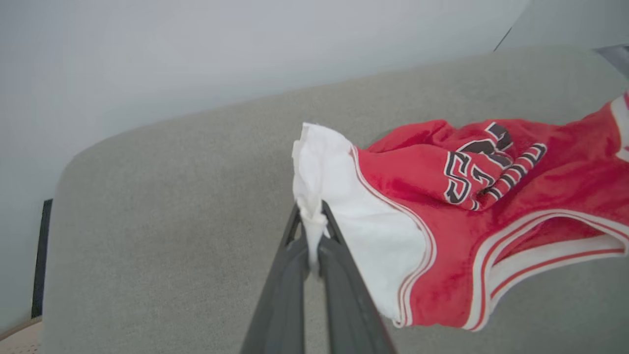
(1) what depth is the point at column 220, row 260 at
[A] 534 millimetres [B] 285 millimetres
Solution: [B] 285 millimetres
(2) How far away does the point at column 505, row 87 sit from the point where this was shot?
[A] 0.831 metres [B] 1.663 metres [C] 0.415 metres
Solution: [C] 0.415 metres
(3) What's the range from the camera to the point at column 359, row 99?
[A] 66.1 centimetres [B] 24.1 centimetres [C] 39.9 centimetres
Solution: [C] 39.9 centimetres
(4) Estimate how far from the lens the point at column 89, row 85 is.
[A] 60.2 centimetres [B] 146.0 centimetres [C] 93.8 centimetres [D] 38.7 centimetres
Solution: [D] 38.7 centimetres
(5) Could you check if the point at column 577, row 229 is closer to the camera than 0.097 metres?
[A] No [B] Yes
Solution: [A] No
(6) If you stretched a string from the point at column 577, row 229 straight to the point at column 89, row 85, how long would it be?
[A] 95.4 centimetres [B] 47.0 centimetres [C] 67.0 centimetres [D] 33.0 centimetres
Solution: [C] 67.0 centimetres
